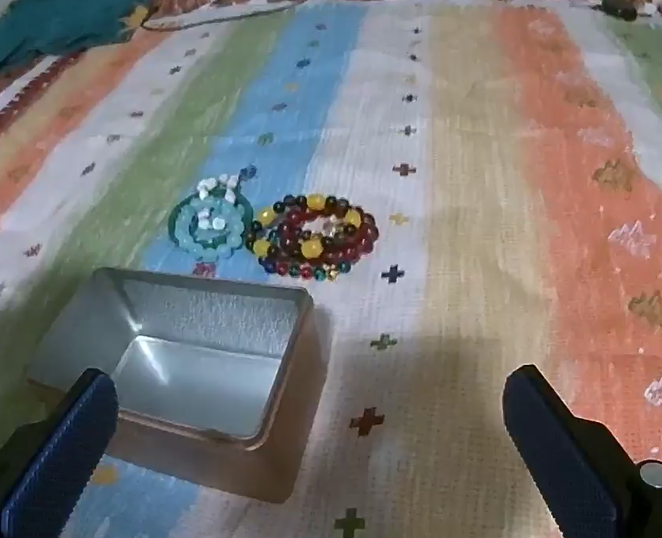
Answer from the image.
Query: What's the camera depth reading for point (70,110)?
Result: 0.591 meters
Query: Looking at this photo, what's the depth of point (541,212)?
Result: 0.354 meters
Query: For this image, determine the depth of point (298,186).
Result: 0.411 meters
